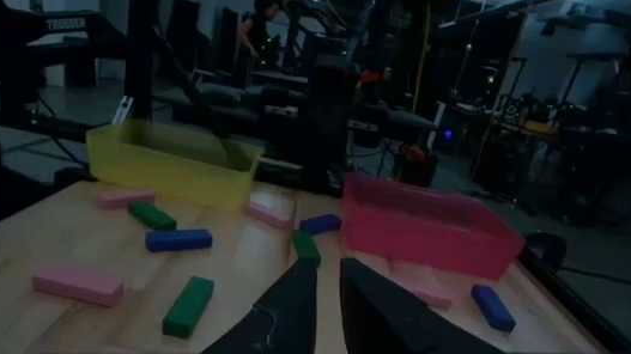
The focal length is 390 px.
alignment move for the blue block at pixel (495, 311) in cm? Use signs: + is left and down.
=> -22.6, 21.7
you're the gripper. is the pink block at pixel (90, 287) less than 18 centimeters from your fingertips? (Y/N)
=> N.
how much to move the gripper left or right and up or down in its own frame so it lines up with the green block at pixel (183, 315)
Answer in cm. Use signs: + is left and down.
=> 10.4, 15.0
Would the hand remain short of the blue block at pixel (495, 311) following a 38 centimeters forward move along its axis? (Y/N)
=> N.
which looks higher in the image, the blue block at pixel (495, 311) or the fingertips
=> The fingertips.
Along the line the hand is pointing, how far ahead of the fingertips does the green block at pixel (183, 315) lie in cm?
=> 18.6
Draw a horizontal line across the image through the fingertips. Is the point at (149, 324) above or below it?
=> Below.
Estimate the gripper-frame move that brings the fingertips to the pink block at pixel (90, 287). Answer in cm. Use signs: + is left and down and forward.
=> 19.0, 13.2, 20.1
